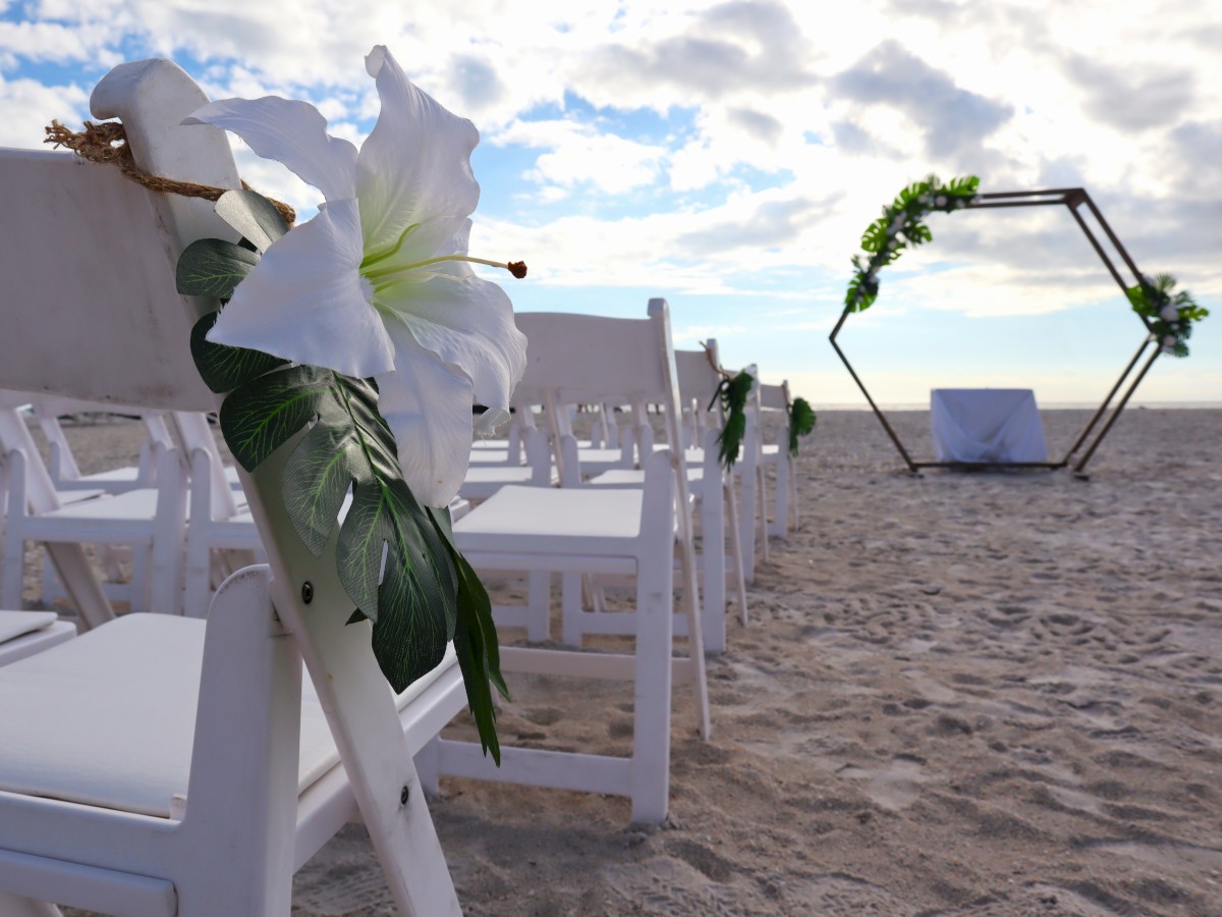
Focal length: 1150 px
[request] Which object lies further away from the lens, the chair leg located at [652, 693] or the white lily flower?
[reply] The chair leg.
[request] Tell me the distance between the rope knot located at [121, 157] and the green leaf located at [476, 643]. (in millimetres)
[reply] 318 millimeters.
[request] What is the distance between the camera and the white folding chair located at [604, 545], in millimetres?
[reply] 1572 millimeters.
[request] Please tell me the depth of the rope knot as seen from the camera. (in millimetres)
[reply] 576 millimeters.
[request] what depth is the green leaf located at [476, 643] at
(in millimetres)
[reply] 659 millimeters.
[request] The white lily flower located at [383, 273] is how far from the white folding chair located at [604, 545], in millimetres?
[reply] 985 millimeters.
